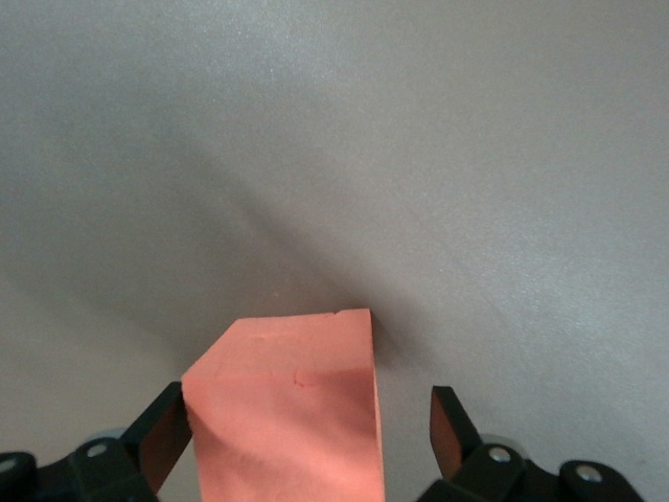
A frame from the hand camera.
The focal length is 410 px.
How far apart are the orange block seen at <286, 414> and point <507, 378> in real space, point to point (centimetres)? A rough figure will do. 11 centimetres
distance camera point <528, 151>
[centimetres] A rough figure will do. 17 centimetres
